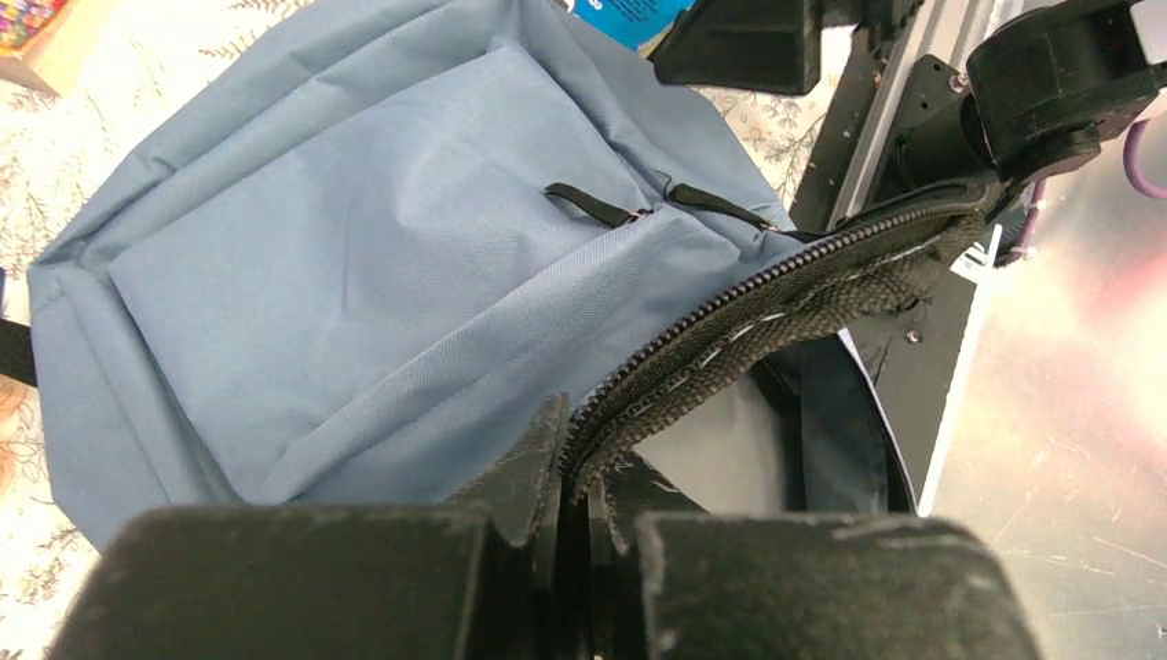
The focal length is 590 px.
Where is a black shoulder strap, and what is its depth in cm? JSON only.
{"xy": [18, 370], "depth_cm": 28.5}
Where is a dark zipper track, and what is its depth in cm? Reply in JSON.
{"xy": [581, 447], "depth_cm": 9.5}
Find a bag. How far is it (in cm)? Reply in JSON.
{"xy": [435, 216], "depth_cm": 26.3}
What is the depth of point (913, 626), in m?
0.030
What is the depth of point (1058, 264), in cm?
47.2
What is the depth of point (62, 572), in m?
0.281
